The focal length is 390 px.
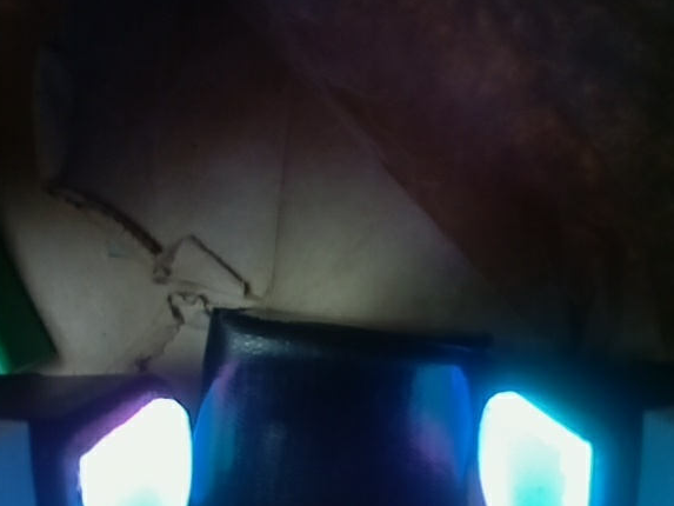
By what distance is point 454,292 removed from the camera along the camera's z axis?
0.293 ft

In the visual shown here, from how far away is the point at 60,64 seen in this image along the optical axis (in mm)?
88

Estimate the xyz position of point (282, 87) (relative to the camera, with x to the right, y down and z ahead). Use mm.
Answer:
(-13, -39, 90)

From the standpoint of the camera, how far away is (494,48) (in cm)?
8.7

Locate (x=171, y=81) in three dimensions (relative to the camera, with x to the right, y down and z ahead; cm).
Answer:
(-3.9, -4.1, 8.9)

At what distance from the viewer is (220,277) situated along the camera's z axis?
0.288ft

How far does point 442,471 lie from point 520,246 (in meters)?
0.05

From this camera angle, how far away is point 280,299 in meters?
0.09

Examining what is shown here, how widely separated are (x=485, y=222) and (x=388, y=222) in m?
0.02

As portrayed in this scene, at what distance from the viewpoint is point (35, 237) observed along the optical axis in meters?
0.09

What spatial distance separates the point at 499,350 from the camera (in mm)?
88

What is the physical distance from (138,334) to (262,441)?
0.04 m

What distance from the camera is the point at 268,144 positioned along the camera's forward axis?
90 millimetres

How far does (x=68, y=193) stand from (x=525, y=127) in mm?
107

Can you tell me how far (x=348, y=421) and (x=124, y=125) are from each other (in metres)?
0.08

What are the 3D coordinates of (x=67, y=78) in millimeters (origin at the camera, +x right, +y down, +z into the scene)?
(-65, -43, 88)

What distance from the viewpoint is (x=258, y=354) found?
0.262 ft

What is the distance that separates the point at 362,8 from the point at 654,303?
0.09m
